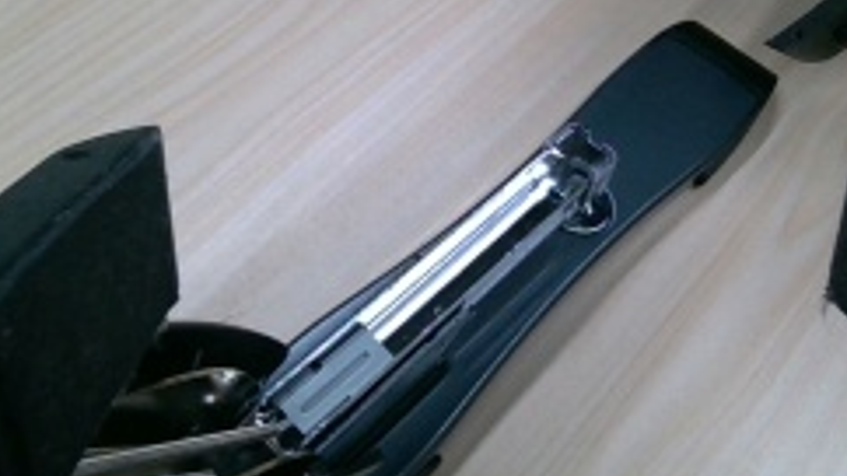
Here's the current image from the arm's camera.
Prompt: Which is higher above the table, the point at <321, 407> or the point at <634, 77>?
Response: point at <321, 407>

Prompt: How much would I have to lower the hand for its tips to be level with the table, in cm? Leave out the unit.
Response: 13

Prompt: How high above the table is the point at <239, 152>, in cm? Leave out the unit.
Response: 0

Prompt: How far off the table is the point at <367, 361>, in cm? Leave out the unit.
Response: 4

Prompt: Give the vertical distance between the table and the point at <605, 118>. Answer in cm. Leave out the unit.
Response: 2

